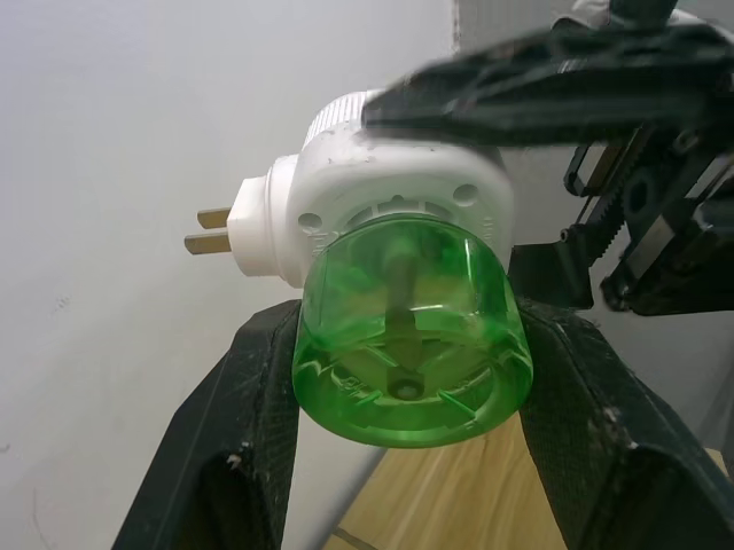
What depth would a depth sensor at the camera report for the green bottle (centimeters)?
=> 7.6
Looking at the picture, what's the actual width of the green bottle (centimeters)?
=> 3.7
